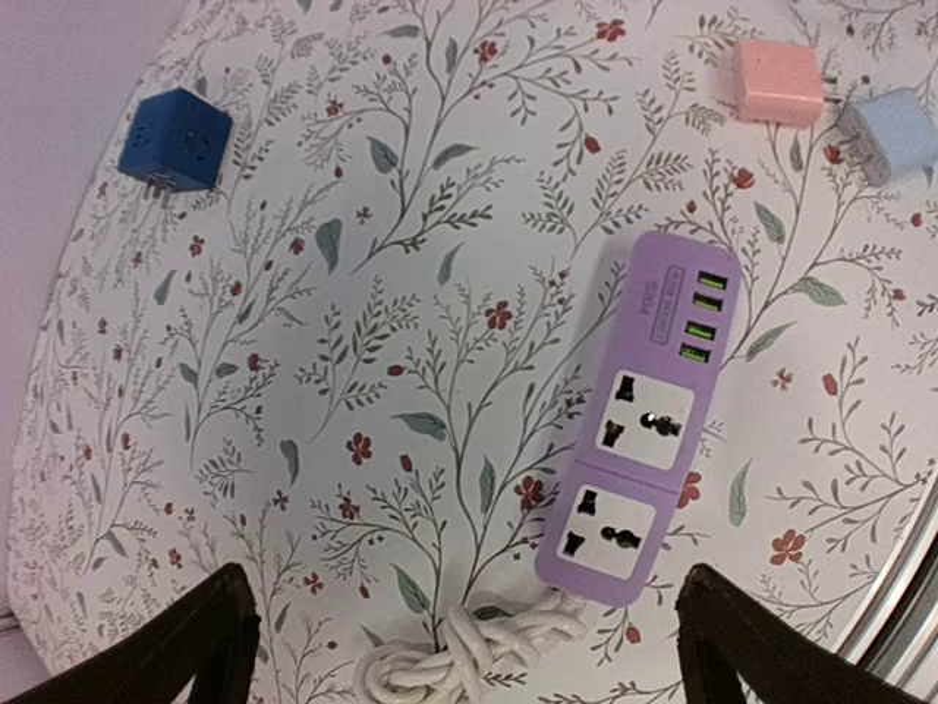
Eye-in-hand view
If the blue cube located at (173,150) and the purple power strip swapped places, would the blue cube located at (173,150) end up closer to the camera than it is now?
yes
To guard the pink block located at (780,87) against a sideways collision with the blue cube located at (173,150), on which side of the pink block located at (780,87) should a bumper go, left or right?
left
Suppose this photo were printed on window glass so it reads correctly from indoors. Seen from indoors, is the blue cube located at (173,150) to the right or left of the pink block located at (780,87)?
left
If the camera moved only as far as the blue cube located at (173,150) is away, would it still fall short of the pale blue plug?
no
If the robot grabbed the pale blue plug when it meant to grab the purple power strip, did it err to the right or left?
right
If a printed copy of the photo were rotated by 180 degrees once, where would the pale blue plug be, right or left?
left
